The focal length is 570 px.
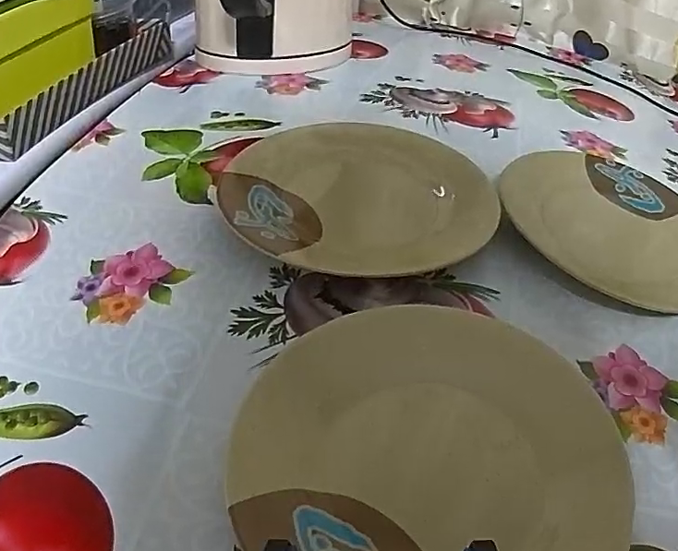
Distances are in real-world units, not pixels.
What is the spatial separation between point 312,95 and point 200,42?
131mm

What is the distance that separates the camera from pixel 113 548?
0.170m

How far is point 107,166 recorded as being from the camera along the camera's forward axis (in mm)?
350

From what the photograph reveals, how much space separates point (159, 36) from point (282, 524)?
484mm

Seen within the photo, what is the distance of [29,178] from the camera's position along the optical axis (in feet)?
1.229

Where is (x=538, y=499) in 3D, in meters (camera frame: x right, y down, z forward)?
(0.073, 0.079, 0.186)

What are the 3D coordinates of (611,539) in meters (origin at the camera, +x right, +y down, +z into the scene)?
(0.096, 0.088, 0.166)

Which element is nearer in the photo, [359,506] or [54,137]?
[359,506]

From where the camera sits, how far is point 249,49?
0.454 m

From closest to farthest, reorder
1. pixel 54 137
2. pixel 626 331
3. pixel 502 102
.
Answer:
pixel 626 331 < pixel 54 137 < pixel 502 102

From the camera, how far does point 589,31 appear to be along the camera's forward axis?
58.0cm

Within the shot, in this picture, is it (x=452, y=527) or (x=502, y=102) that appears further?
(x=502, y=102)

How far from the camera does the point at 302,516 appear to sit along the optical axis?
6.89 inches

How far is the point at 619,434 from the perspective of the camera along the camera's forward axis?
197 mm

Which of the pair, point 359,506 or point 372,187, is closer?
point 359,506

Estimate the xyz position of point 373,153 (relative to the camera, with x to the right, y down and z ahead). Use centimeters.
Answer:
(2.0, -7.5, 34.0)

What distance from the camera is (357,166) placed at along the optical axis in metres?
0.332

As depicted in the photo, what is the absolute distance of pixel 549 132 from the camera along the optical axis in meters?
0.423

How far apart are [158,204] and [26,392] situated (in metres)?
0.138

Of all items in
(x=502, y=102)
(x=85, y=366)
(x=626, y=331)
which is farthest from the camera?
(x=502, y=102)

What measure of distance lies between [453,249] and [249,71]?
11.24 inches

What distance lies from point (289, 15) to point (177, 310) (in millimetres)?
299

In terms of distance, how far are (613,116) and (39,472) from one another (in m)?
0.523
